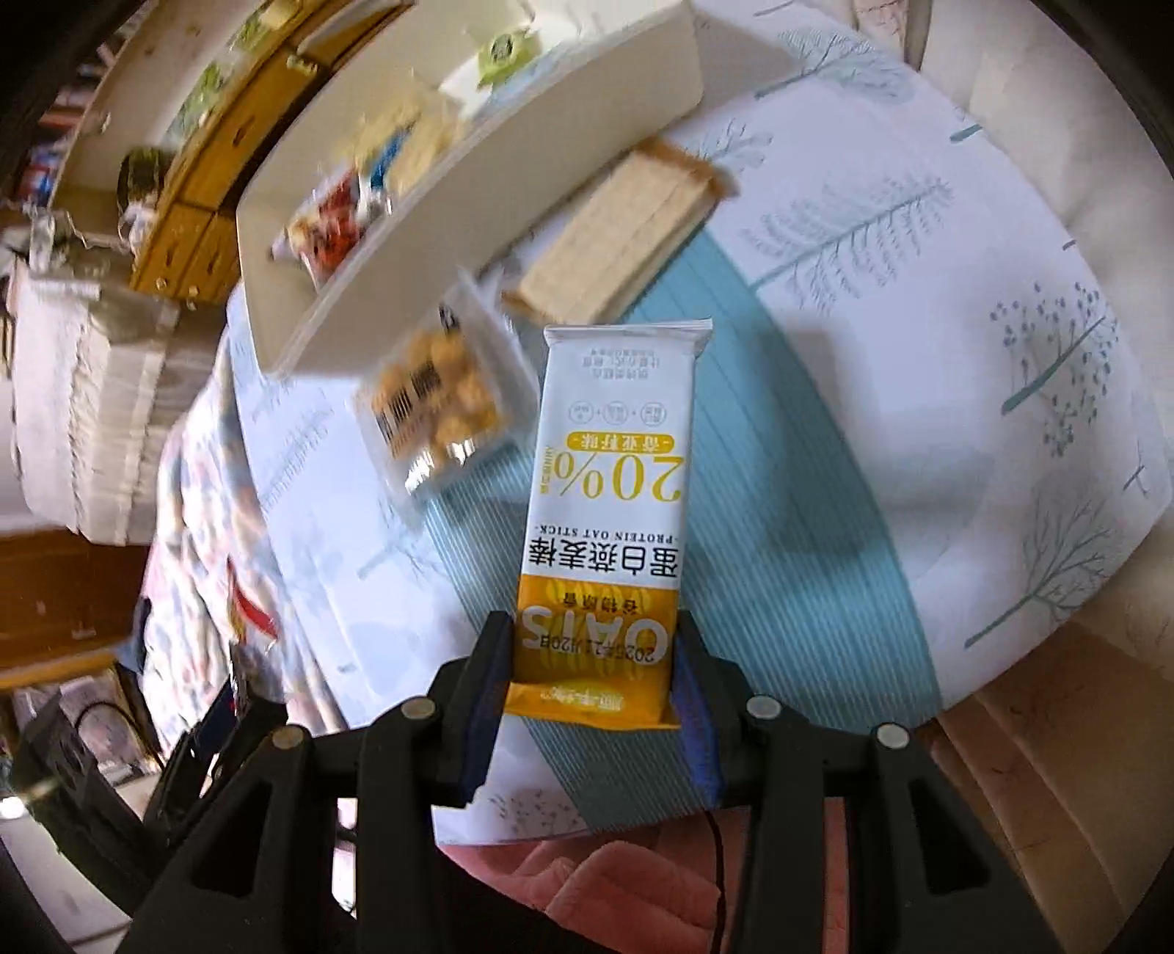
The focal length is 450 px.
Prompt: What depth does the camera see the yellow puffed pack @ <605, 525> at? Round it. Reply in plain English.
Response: The z-distance from the camera to the yellow puffed pack @ <605, 525> is 0.11 m.

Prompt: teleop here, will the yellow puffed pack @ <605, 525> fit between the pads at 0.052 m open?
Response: yep

